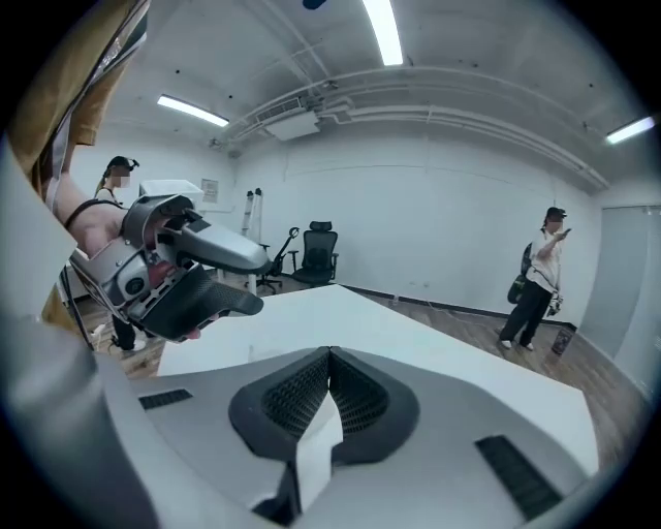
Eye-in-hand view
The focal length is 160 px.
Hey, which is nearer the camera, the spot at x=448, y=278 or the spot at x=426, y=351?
the spot at x=426, y=351
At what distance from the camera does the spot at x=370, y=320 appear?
roughly 1.5ft
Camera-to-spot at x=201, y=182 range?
roughly 8.8ft
